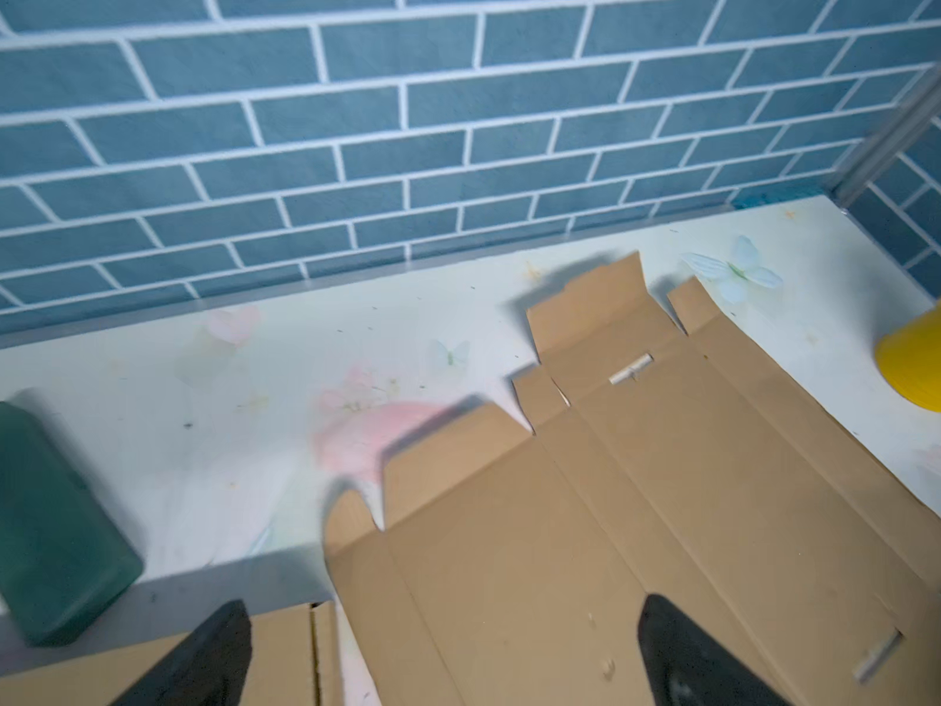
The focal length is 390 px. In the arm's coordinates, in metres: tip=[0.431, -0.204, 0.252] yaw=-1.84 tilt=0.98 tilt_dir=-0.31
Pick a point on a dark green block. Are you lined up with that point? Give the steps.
Dark green block: at (32, 519)
Where the gripper would land if lowered straight down: (416, 622)
Gap right in the image ≈ -0.297 m
Gap up in the image ≈ 0.066 m
Image right, in the arm's axes = (cos(yaw), sin(yaw)) = (cos(-1.84), sin(-1.84)) = (-0.266, -0.964)
Image up, in the arm's axes = (-sin(yaw), cos(yaw)) = (0.964, -0.266)
Move = gap right × image right + gap up × image up = -0.297 × (-0.266, -0.964) + 0.066 × (0.964, -0.266) = (0.143, 0.269) m
Target = tip + move = (0.431, -0.204) + (0.143, 0.269) = (0.574, 0.065) m
Distance to move = √(0.143² + 0.269²) = 0.305 m
Lined up (within 0.02 m)? 0.305 ≥ 0.02, so no
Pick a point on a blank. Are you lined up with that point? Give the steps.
Blank: at (595, 519)
Where the gripper would land if lowered straight down: (416, 622)
Gap right in the image ≈ 0.154 m
Gap up in the image ≈ 0.071 m
Image right, in the arm's axes = (cos(yaw), sin(yaw)) = (cos(-1.84), sin(-1.84)) = (-0.266, -0.964)
Image up, in the arm's axes = (-sin(yaw), cos(yaw)) = (0.964, -0.266)
Move = gap right × image right + gap up × image up = 0.154 × (-0.266, -0.964) + 0.071 × (0.964, -0.266) = (0.027, -0.167) m
Target = tip + move = (0.431, -0.204) + (0.027, -0.167) = (0.458, -0.371) m
Distance to move = √(0.027² + (-0.167)²) = 0.169 m
Lined up (within 0.02 m)? 0.169 ≥ 0.02, so no
